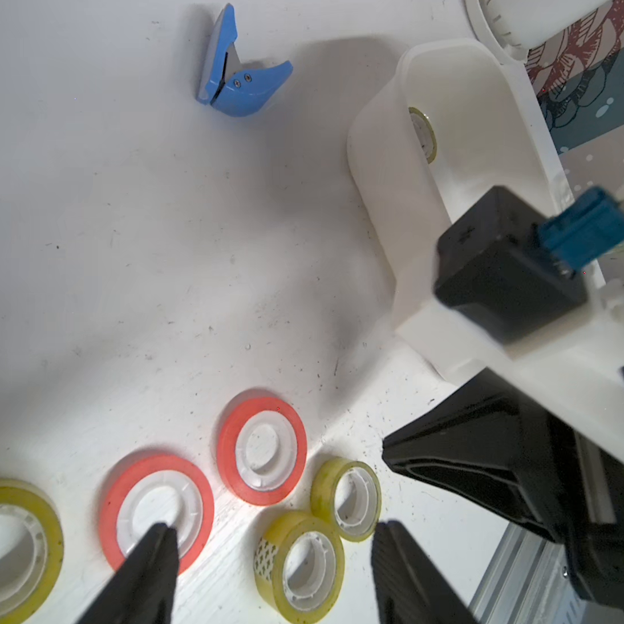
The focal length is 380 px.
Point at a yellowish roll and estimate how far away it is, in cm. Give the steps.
Position in the image: (298, 555)
Endpoints: (257, 546), (340, 588)
Apparent size = sqrt((340 - 257)**2 + (588 - 546)**2) = 93 px
Real size ~ 5.3 cm
Distance from the camera = focal length * real size / apparent size = 380 * 5.3 / 93 = 21.7 cm
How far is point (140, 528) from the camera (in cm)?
17.6
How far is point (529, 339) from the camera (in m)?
0.110
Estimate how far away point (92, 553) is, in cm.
16.8
